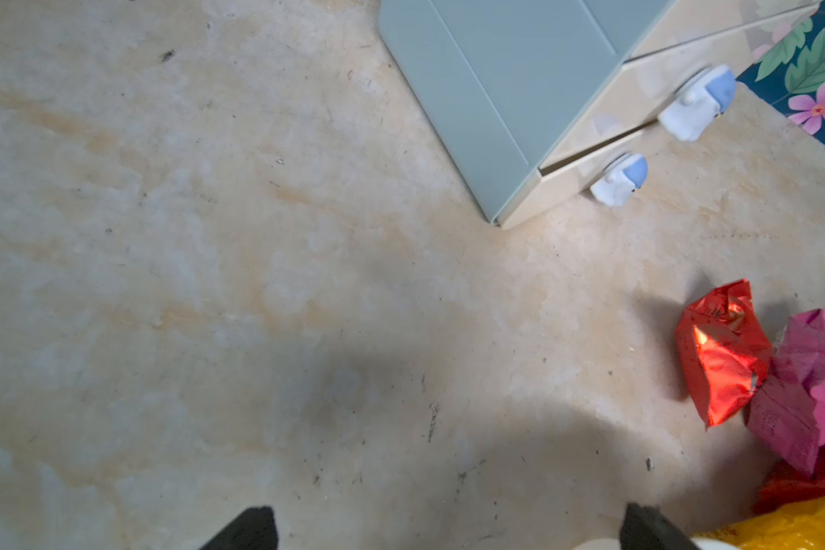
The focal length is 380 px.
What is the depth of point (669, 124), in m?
0.181
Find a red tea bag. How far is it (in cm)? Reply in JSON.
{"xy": [725, 349], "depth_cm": 20.5}
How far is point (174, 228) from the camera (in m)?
0.166
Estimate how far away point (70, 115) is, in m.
0.165
